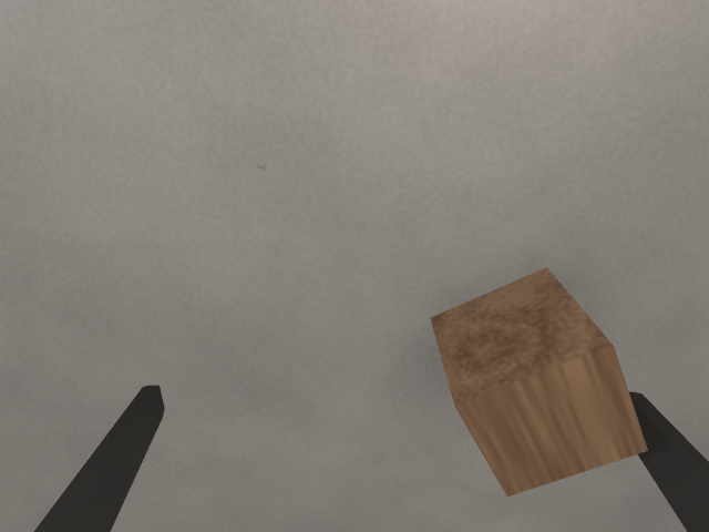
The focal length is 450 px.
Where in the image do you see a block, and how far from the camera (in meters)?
(536, 384), 0.068 meters

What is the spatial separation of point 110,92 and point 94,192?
1.8 cm

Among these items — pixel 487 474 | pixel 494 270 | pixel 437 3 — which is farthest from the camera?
pixel 487 474

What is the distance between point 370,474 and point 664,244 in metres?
0.084

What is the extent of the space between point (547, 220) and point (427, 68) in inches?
1.38

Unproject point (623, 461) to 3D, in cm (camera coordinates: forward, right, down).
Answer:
(11.2, 6.7, 4.9)

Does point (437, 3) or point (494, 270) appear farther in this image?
point (494, 270)

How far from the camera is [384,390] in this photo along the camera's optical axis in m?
0.101

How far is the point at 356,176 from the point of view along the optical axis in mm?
78

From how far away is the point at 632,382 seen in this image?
0.100m

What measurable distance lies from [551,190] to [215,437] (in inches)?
3.60

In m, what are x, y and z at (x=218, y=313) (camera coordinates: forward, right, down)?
(0.091, -0.028, 0.010)

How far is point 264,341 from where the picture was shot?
0.095m

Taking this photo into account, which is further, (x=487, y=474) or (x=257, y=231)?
(x=487, y=474)

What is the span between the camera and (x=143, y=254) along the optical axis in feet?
0.279

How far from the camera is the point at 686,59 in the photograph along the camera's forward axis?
0.230ft

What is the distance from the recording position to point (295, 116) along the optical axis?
7.4 cm

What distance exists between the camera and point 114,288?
0.088 metres
